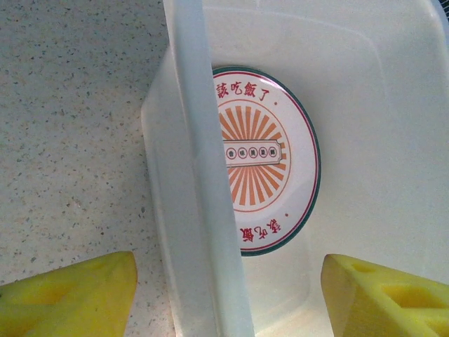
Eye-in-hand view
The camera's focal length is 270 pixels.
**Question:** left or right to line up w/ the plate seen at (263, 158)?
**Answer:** Right.

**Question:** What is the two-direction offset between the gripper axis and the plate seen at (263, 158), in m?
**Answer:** 0.035 m right / 0.047 m down.

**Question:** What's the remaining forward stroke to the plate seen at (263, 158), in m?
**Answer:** Approximately 0.190 m.

